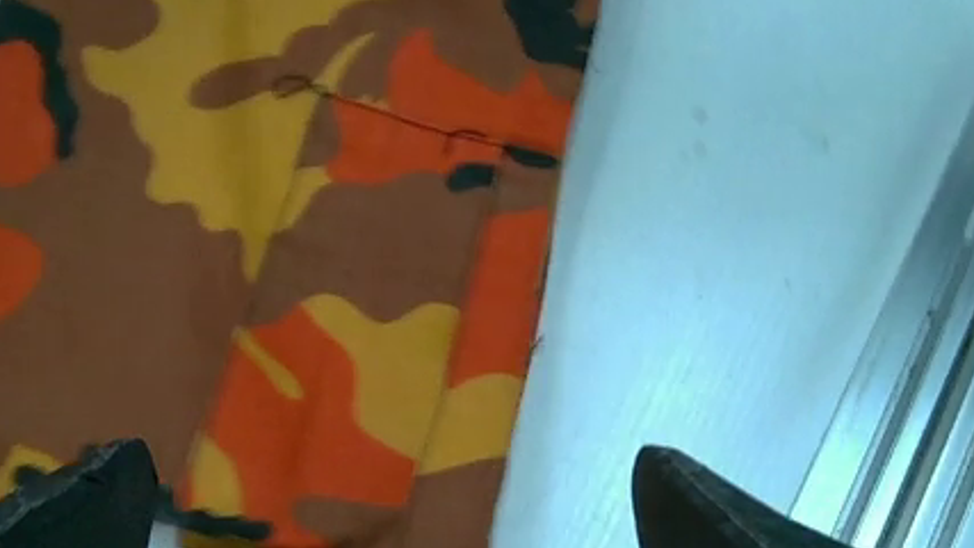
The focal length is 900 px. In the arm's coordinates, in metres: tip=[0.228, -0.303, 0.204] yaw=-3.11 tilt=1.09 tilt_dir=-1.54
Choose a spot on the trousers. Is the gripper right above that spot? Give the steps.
Trousers: at (279, 151)
Where the gripper would land: (406, 509)
Error right in the image ≈ -0.048 m
Error up in the image ≈ 0.129 m
Image right, in the arm's axes = (cos(yaw), sin(yaw)) = (cos(-3.11), sin(-3.11)) = (-1.000, -0.032)
Image up, in the arm's axes = (-sin(yaw), cos(yaw)) = (0.032, -1.000)
Move = error right × image right + error up × image up = -0.048 × (-1.000, -0.032) + 0.129 × (0.032, -1.000) = (0.052, -0.127) m
Target = tip + move = (0.228, -0.303) + (0.052, -0.127) = (0.280, -0.430) m
Distance to move = √(0.052² + (-0.127)²) = 0.137 m
Lined up (within 0.02 m)? 0.137 ≥ 0.02, so no
